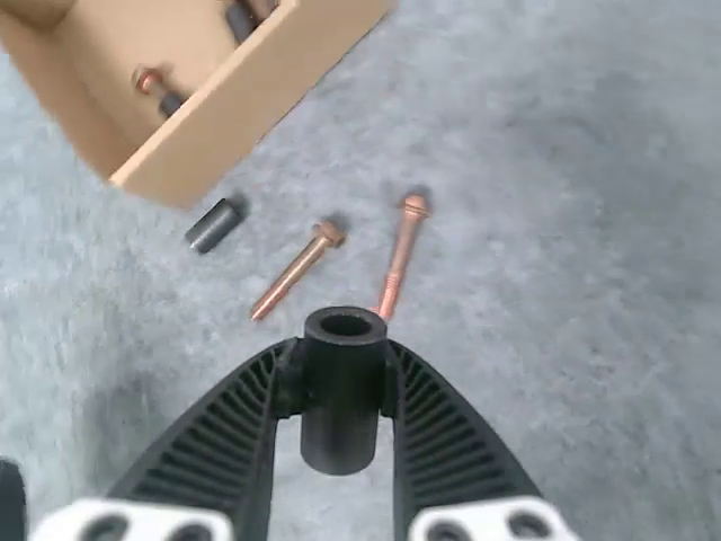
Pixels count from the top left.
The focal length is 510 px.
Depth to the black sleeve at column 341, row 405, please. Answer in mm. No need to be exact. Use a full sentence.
The range from the camera to the black sleeve at column 341, row 405 is 119 millimeters.
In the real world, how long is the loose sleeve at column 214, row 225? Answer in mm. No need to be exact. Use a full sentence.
Tip to tip, the loose sleeve at column 214, row 225 measures about 39 millimeters.
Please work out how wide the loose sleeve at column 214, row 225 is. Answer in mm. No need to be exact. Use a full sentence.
The breadth of the loose sleeve at column 214, row 225 is about 17 millimeters.
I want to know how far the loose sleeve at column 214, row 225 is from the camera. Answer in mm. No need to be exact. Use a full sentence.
Relative to the camera, the loose sleeve at column 214, row 225 sits at a depth of 311 millimeters.
